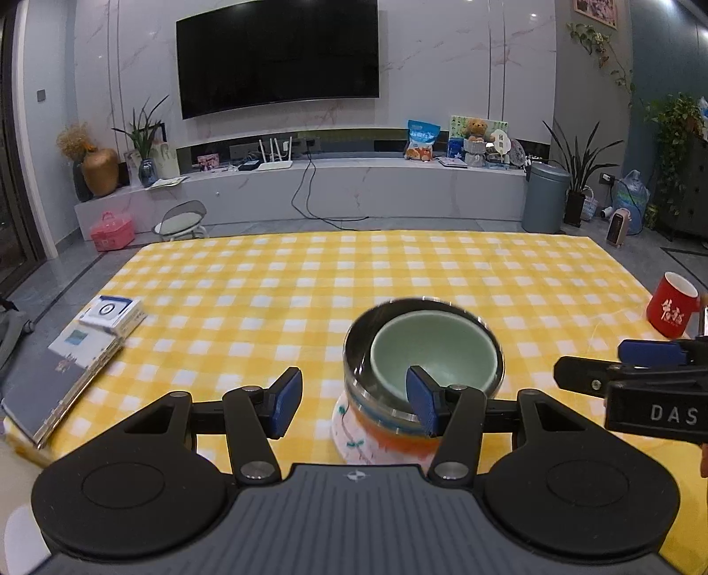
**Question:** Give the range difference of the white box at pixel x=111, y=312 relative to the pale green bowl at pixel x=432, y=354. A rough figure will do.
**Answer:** 17 cm

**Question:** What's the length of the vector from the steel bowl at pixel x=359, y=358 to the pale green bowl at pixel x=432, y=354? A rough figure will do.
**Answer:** 6 cm

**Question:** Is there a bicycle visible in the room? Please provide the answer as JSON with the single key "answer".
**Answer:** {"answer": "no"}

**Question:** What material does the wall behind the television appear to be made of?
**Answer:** The wall appears to be made of polished white marble or a marble-like stone.

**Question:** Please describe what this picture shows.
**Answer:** The picture shows a black robotic gripper in front of a table with a yellow and white checked cloth, on which nested bowls, a red mug and other items rest, with a wall-mounted television and potted plants in the room beyond.

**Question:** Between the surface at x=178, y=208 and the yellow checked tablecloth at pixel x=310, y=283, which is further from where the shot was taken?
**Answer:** the surface at x=178, y=208

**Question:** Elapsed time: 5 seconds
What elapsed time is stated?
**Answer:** 5 seconds

